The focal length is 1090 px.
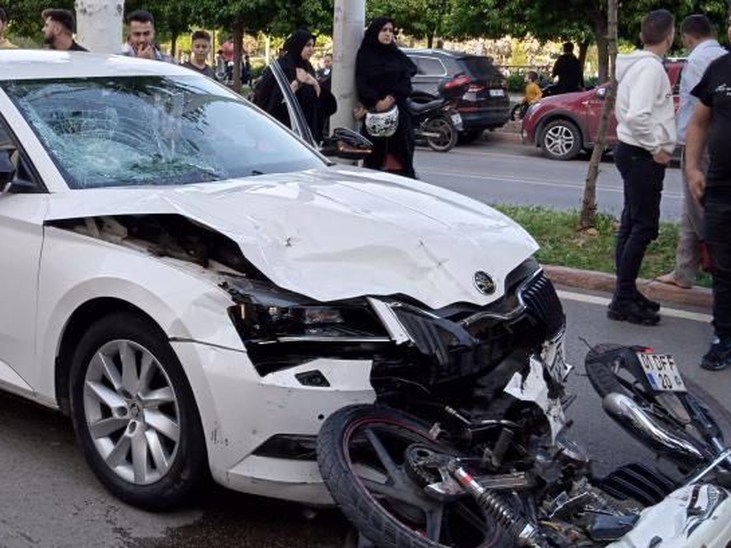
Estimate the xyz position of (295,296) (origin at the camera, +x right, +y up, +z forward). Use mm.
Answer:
(-224, -70, 3506)

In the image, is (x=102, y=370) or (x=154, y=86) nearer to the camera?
(x=102, y=370)

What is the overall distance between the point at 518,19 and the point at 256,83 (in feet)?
54.5

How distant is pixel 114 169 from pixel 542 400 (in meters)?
1.82

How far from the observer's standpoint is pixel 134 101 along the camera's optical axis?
464 centimetres

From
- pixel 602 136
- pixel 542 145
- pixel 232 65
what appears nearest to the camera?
pixel 602 136

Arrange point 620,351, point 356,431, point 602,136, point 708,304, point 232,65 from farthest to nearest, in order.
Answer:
point 232,65
point 602,136
point 708,304
point 620,351
point 356,431

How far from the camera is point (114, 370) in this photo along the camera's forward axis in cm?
377

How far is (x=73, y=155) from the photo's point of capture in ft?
13.7

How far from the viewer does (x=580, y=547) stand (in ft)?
10.9

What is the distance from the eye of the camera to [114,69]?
4846 mm

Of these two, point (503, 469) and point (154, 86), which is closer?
point (503, 469)

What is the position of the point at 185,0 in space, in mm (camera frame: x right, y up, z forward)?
(-5067, 7722, 30246)

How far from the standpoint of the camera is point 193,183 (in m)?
4.27

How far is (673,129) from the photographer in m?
6.83

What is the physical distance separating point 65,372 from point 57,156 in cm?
84

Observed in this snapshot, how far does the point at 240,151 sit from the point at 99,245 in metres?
1.08

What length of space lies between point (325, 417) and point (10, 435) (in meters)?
1.72

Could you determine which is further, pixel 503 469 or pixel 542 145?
pixel 542 145

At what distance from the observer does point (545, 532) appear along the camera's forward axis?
10.7 ft

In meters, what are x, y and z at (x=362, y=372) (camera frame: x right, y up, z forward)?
(-0.01, -0.31, 3.47)

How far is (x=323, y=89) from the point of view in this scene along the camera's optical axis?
1016cm

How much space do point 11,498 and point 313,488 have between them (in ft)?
3.87
